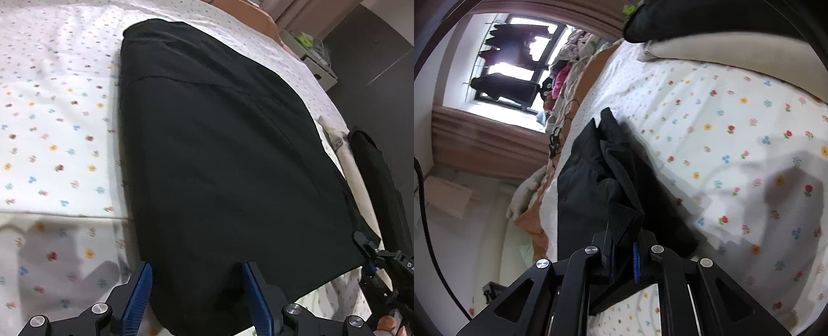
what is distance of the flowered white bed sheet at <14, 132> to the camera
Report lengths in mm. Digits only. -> 159
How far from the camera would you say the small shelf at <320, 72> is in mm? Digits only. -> 1333
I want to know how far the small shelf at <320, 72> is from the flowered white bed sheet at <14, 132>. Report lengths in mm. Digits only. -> 1680
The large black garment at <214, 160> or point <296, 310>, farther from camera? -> large black garment at <214, 160>
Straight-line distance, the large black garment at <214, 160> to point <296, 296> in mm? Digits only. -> 136
